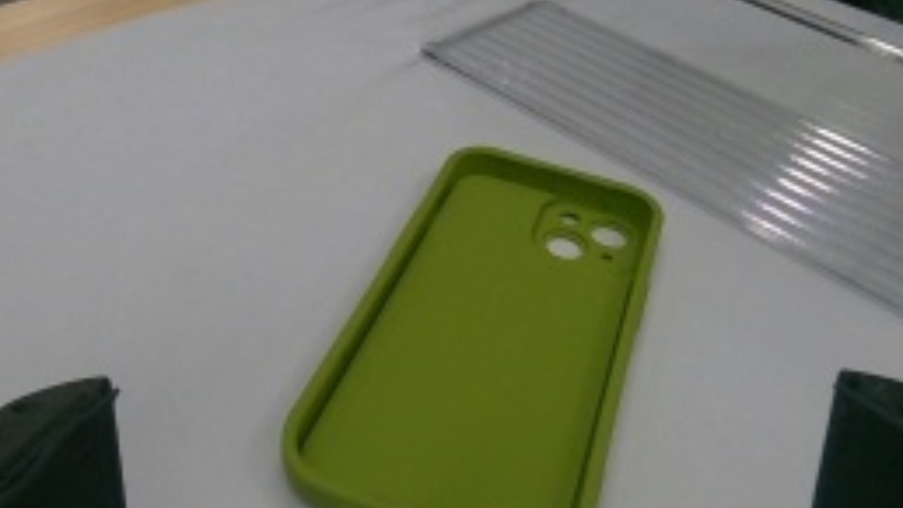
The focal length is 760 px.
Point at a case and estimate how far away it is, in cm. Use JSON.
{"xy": [481, 362], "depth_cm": 21.8}
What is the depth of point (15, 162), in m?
0.268
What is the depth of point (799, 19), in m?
0.265
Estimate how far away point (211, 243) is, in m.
0.247
